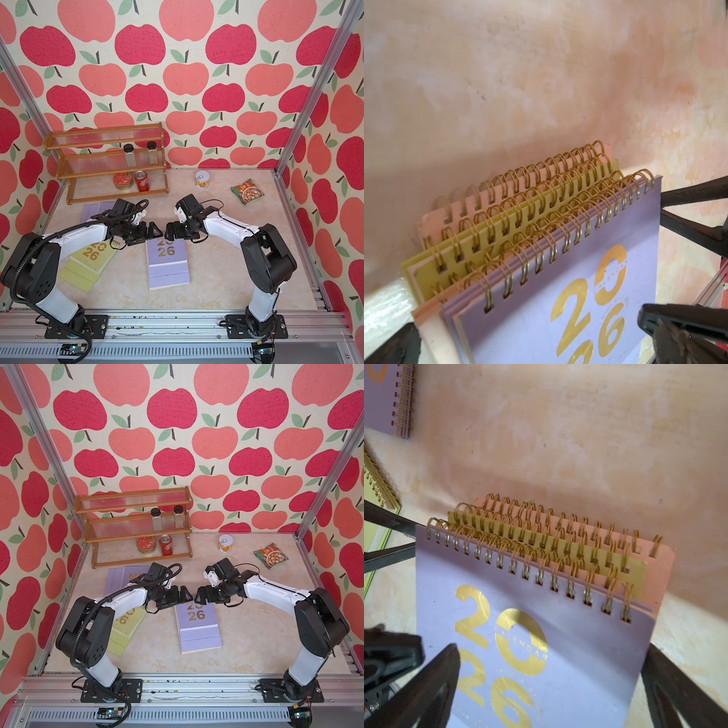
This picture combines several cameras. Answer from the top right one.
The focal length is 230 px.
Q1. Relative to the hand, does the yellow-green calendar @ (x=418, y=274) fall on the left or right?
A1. left

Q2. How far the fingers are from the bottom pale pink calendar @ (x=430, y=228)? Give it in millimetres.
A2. 63

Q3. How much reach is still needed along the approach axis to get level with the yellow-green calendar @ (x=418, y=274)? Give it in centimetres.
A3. 0.9

